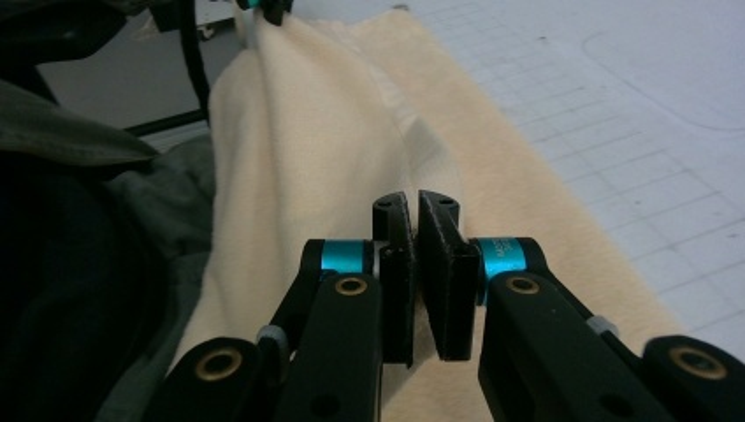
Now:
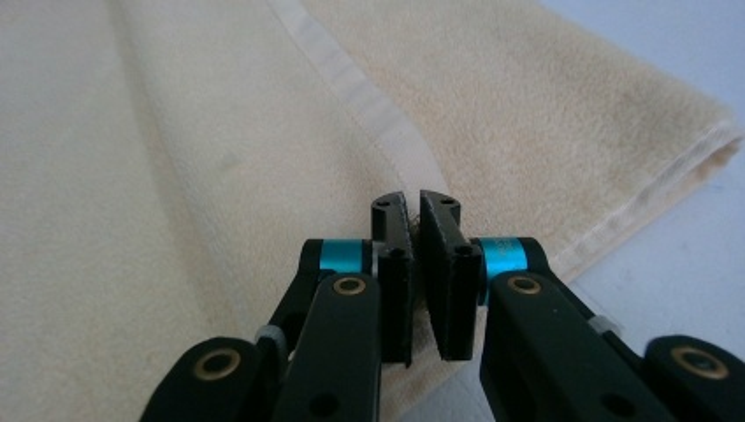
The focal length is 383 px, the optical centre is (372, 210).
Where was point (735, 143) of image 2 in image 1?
out of view
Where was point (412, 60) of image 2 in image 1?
[700, 138]
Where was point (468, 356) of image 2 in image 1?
on the gripper
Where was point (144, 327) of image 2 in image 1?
hidden
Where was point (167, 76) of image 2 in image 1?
[500, 117]
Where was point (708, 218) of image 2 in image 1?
out of view
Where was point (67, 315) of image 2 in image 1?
hidden
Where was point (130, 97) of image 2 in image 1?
[476, 127]
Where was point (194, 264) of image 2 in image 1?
[564, 245]
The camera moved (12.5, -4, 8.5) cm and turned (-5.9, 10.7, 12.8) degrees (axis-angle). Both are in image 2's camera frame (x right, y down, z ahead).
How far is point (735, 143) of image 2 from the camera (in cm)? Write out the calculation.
Match in image 1: out of view, so can't triangulate
Estimated depth ≈ 13.3 cm
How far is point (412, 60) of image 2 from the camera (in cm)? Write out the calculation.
Match in image 1: (700, 138)
Lens distortion: small
Without the rotation = (700, 138) rotated by (5.9, -10.7, -12.8) degrees = (576, 50)
Shift in x = 576 − 412 = 164 px
Pixels from centre = 576 − 372 = 204 px
Depth = (focal length × move right − pixels from centre × move ahead) ÷ shift = (383 × 12.5 − 204 × 8.5) ÷ 164 = (4787.5 − 1734) ÷ 164 = 3053.5 ÷ 164 = 18.6 cm
